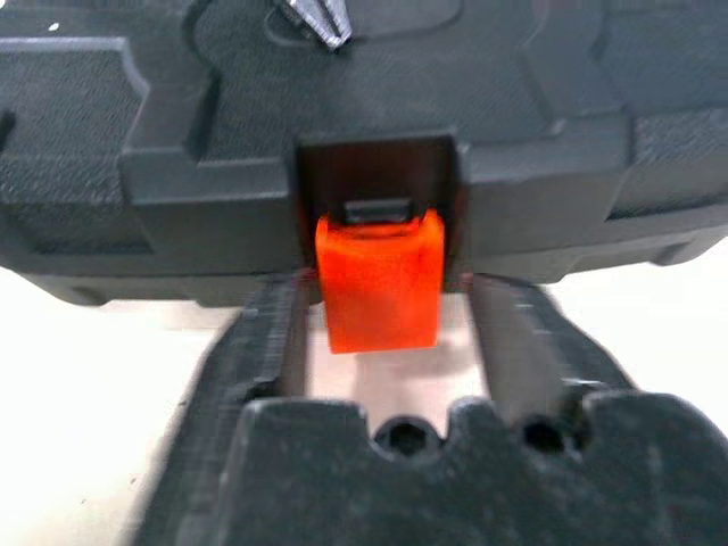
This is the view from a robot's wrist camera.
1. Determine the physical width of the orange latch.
2.7 cm
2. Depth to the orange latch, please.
10.1 cm
